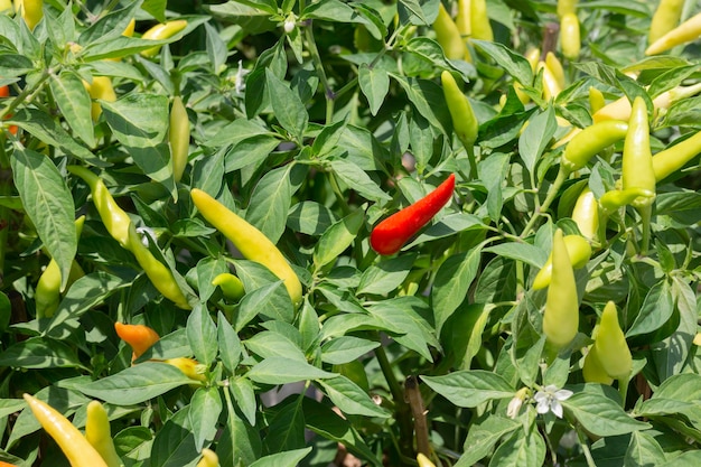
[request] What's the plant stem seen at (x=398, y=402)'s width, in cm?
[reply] 0.7 centimeters
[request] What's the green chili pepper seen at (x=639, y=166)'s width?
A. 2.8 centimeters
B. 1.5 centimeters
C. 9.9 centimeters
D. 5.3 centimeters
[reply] B
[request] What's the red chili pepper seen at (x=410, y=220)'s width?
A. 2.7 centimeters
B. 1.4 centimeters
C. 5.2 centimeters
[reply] B
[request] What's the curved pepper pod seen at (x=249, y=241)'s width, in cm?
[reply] 1.5 centimeters
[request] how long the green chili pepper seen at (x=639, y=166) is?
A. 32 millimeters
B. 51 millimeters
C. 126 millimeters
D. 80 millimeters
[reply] D
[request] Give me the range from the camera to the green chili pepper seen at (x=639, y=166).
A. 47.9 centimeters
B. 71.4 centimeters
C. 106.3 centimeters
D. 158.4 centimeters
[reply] B
